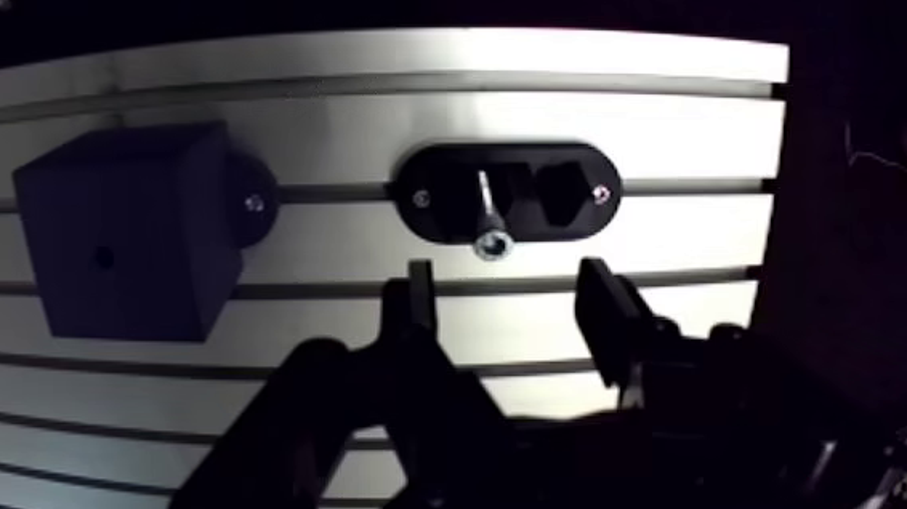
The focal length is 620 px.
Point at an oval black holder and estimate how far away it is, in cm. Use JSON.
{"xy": [553, 184], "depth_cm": 25.4}
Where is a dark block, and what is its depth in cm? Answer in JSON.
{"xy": [135, 255], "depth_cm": 21.9}
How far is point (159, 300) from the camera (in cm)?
22.5
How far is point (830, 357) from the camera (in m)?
1.433
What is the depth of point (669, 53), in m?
0.258
